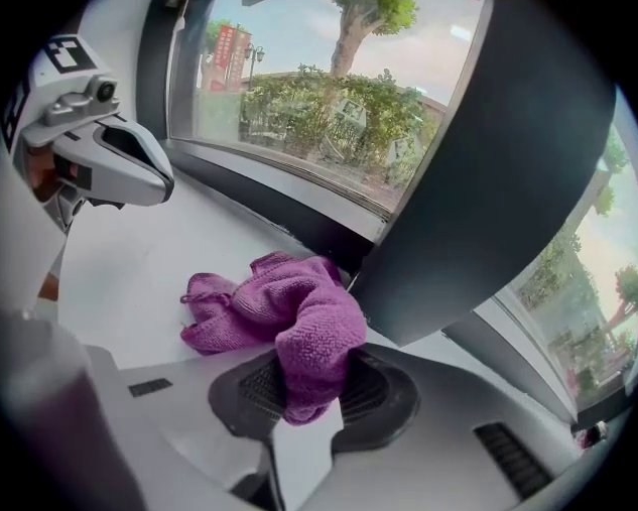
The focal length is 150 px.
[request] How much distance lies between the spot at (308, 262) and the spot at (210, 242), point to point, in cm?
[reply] 12.2 centimeters.
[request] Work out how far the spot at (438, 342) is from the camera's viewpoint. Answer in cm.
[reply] 13.0 centimeters.
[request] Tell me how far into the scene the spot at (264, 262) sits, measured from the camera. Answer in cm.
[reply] 14.5 centimeters.
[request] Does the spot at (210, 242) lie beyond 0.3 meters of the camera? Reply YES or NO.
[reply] NO.
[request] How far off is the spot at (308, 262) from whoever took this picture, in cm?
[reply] 14.3 centimeters.
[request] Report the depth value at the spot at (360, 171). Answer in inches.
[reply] 7.5 inches.
